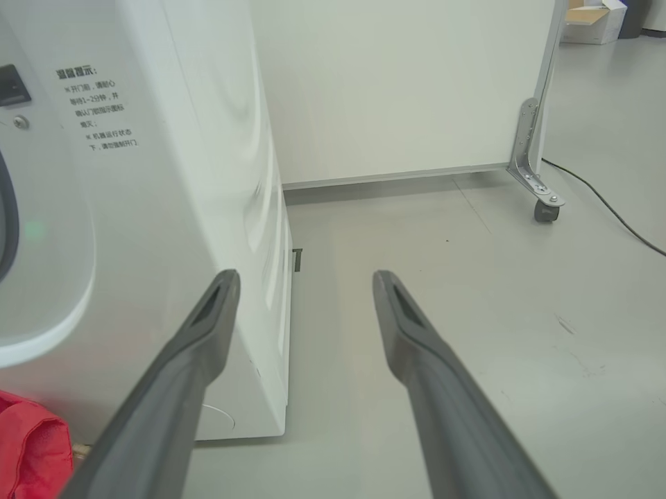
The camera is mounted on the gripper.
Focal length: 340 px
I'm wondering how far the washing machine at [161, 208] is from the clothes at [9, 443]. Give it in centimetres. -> Just about 32.6 cm.
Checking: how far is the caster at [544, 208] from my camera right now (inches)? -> It's about 32.9 in away.
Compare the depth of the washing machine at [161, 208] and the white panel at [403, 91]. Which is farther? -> The white panel sits farther back.
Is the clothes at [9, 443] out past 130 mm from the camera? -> yes
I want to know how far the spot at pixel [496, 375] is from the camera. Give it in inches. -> I'd estimate 21.0 in.
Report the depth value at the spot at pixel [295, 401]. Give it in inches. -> Looks like 20.0 in.
